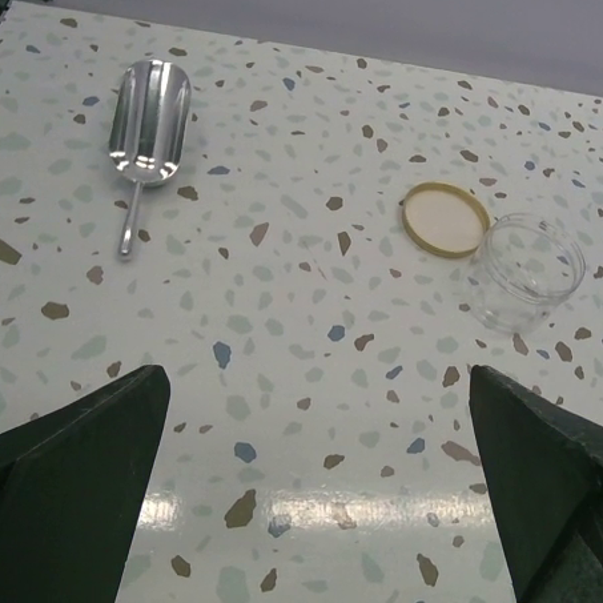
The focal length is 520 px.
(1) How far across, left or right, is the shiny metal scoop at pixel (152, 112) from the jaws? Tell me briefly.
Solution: It comes to 15.0 cm to the left.
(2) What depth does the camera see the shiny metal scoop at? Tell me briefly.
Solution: I'd estimate 42.8 cm.
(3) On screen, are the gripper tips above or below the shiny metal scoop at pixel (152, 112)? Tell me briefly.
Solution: The gripper tips appear below the shiny metal scoop at pixel (152, 112) in the image.
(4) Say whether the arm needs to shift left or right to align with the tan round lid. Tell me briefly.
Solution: I'd say right.
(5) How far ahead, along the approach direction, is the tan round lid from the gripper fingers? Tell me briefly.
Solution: Roughly 29.9 cm.
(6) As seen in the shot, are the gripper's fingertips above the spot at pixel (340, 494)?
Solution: Yes.
